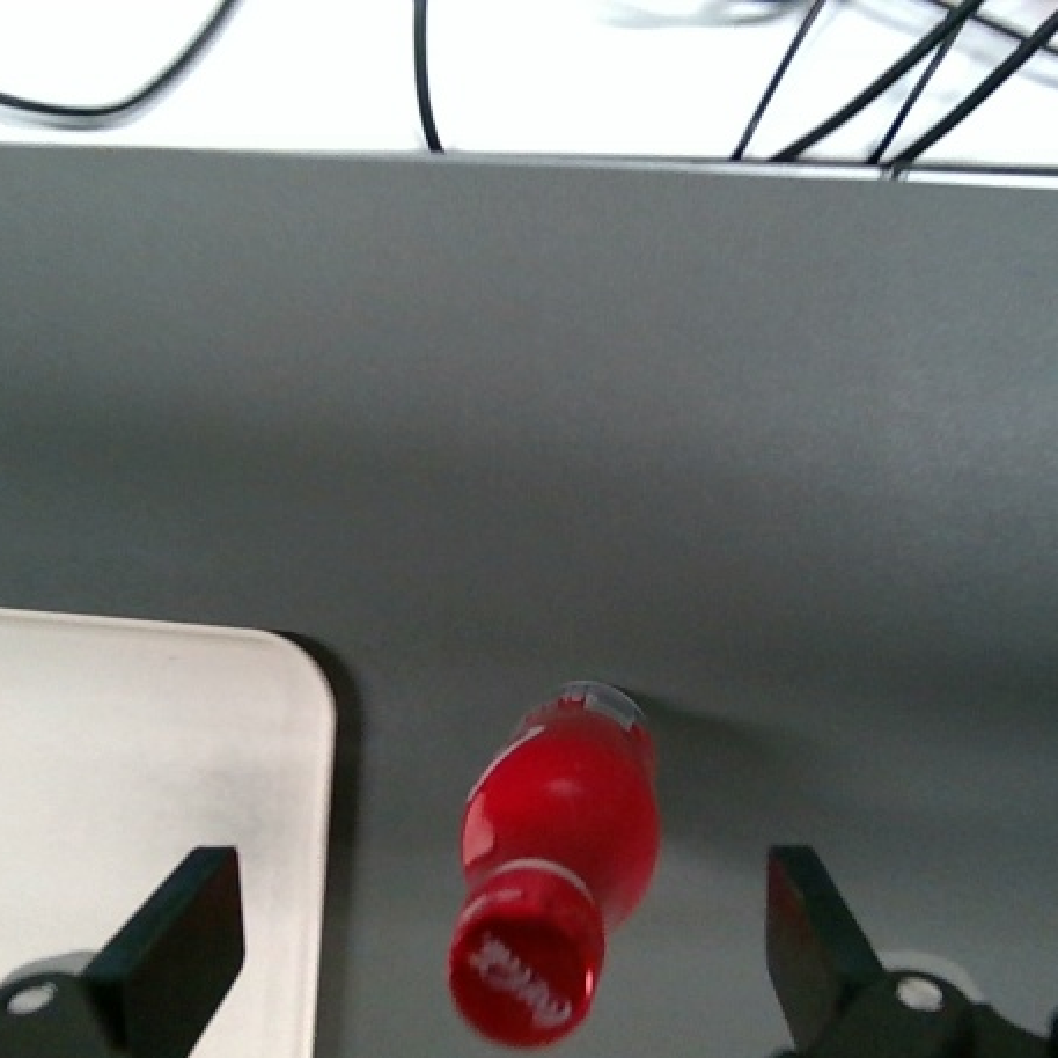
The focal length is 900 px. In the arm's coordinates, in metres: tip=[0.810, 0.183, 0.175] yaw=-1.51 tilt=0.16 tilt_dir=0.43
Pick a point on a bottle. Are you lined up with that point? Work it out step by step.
Bottle: at (563, 811)
Spot straight below the gripper: (523, 788)
Error right in the image ≈ 0.009 m
Error up in the image ≈ -0.005 m
Image right, in the arm's axes = (cos(yaw), sin(yaw)) = (cos(-1.51), sin(-1.51)) = (0.061, -0.998)
Image up, in the arm's axes = (-sin(yaw), cos(yaw)) = (0.998, 0.061)
Move = error right × image right + error up × image up = 0.009 × (0.061, -0.998) + (-0.005) × (0.998, 0.061) = (-0.004, -0.009) m
Target = tip + move = (0.810, 0.183) + (-0.004, -0.009) = (0.806, 0.174) m
Length of the move = √((-0.004)² + (-0.009)²) = 0.010 m
Lined up (within 0.02 m)? 0.010 < 0.02, so yes
